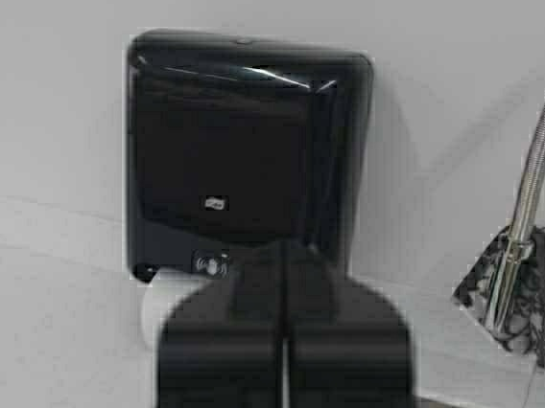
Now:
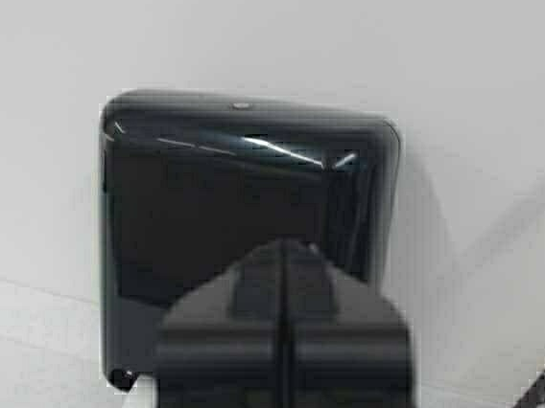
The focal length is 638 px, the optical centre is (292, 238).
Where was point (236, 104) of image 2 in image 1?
[239, 40]
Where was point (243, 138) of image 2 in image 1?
[243, 67]
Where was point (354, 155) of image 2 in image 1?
[336, 80]
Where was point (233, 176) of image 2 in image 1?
[237, 99]
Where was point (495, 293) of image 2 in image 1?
[453, 203]
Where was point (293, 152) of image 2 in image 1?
[283, 77]
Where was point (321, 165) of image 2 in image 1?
[307, 88]
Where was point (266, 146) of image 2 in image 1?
[262, 72]
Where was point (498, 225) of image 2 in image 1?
[455, 145]
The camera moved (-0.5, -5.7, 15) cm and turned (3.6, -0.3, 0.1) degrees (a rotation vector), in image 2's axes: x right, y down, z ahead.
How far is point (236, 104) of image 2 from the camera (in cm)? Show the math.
In image 1: (239, 40)
Lens distortion: small
Corrected for the turn = (239, 40) rotated by (-3.6, 0.3, -0.1) degrees = (243, 83)
Disparity in y = 83 - 104 = -21 px
Pixels from centre = 83 - 238 = -155 px
Depth = (focal length * move down - pixels from centre * move ahead) / disparity = (638 * (-5.7) - (-155) * 15) / (-21) = (-3636.6 - (-2325)) / (-21) = -1311.6 / (-21) = 62.5 cm
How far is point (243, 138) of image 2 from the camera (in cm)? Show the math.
In image 1: (243, 67)
Lens distortion: small
Corrected for the turn = (243, 67) rotated by (-3.6, 0.3, -0.1) degrees = (247, 109)
Disparity in y = 109 - 138 = -29 px
Pixels from centre = 109 - 238 = -129 px
Depth = (focal length * move down - pixels from centre * move ahead) / disparity = (638 * (-5.7) - (-129) * 15) / (-29) = (-3636.6 - (-1935)) / (-29) = -1701.6 / (-29) = 58.7 cm
